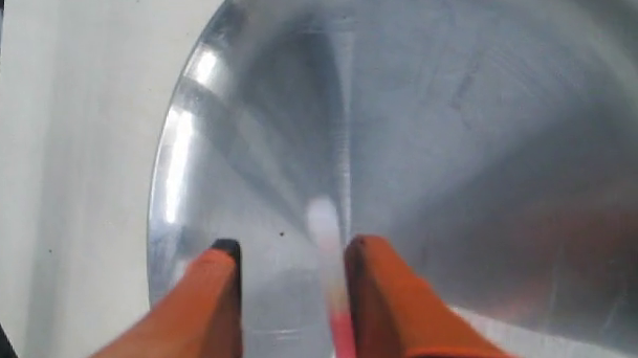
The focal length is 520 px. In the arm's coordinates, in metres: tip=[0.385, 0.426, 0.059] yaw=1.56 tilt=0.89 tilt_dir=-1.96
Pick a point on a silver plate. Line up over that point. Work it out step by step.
Silver plate: at (422, 67)
Going straight down, the gripper lands at: (456, 234)
Gap right in the picture ~ -0.016 m
Gap up in the picture ~ 0.053 m
Picture right, in the arm's axes = (cos(yaw), sin(yaw)) = (cos(1.56), sin(1.56)) = (0.011, 1.000)
Picture up, in the arm's axes = (-sin(yaw), cos(yaw)) = (-1.000, 0.011)
Move = gap right * picture right + gap up * picture up = -0.016 * (0.011, 1.000) + 0.053 * (-1.000, 0.011) = (-0.053, -0.015) m
New position = tip + move = (0.385, 0.426) + (-0.053, -0.015) = (0.332, 0.411) m
Length of the move = sqrt((-0.053)**2 + (-0.015)**2) = 0.055 m
Lined up before the move (within 0.02 m)? 0.055 >= 0.02, so no
